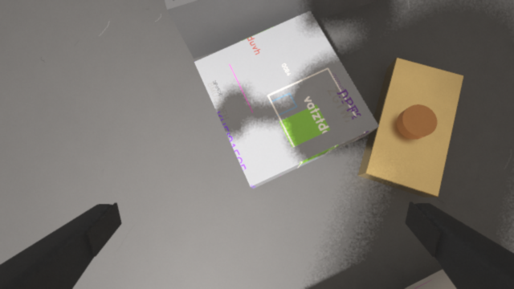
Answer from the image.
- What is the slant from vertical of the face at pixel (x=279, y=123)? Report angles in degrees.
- 90 degrees
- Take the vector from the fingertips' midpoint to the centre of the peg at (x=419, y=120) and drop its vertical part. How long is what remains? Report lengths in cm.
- 13.0 centimetres
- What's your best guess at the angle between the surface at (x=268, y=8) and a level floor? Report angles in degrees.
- 90 degrees
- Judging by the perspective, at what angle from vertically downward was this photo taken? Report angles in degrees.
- 13 degrees
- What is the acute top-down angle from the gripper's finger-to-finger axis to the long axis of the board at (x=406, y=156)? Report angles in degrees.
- 71 degrees
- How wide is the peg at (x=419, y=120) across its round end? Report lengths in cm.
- 2.5 centimetres
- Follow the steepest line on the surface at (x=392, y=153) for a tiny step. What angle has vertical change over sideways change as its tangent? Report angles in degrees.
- 0 degrees
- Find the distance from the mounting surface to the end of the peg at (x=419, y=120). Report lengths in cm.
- 1.0 centimetres
